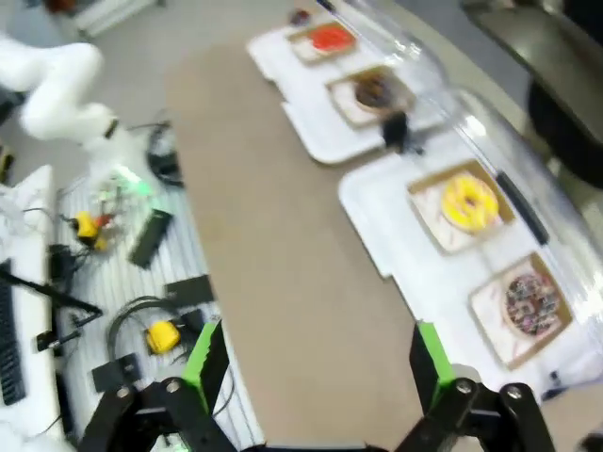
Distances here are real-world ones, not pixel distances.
- Straight-line distance, point <178, 317> to point <404, 115>? No need to be exact. Say it as you would aloud.
- Five hundred seventy-eight millimetres.
- Next: point <302, 150> or the yellow donut near <468, 202>, which is closer to the camera?
- The yellow donut near <468, 202>.
- which is nearer, point <544, 217> or point <122, 328>
- Point <544, 217>.
- Along the viewing direction, how far away is point <178, 317>? No need to be exact. Say it as you would aloud.
- Six hundred fifty-nine millimetres.
- Distance of point <122, 328> relative to the yellow donut near <468, 202>? No need to be exact. Say it as you would aloud.
- Seven hundred fifty-four millimetres.
- camera to point <260, 310> distance pls
No need to be exact. Say it as you would aloud.
- Five hundred eighteen millimetres.
- How far from the camera would you say point <257, 280> is? No need to be exact. Say it as you would aloud.
- Five hundred forty millimetres.
- How much distance separates the camera from point <404, 115>? No need to be exact. Say it as you would aloud.
- Five hundred twenty-six millimetres.
